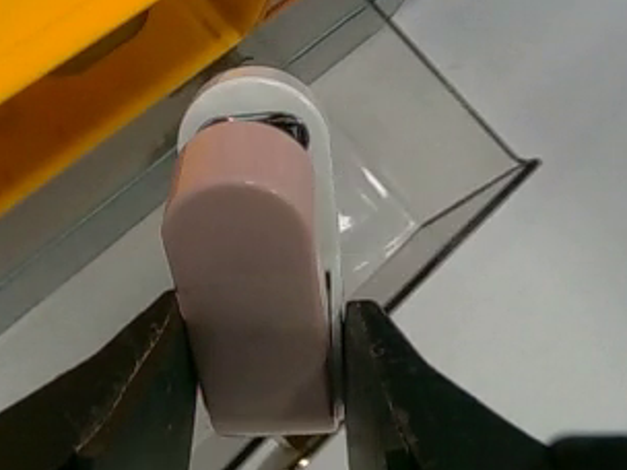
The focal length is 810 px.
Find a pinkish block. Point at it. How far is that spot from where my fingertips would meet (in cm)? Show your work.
Where the fingertips would meet: pixel (273, 313), depth ≈ 14.9 cm
Pinkish block: pixel (248, 260), depth ≈ 11.8 cm
Ahead = object depth - fingertip depth = 11.8 - 14.9 = -3.1 cm
Right of the fingertips ≈ -0.2 cm
Down from the fingertips ≈ -1.1 cm
Distance = √(ahead² + right² + down²) = √((-3.1)² + (-0.2)² + (-1.1)²) = 3.3 cm
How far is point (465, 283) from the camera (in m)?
0.451
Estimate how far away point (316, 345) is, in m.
0.128
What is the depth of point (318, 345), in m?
0.128
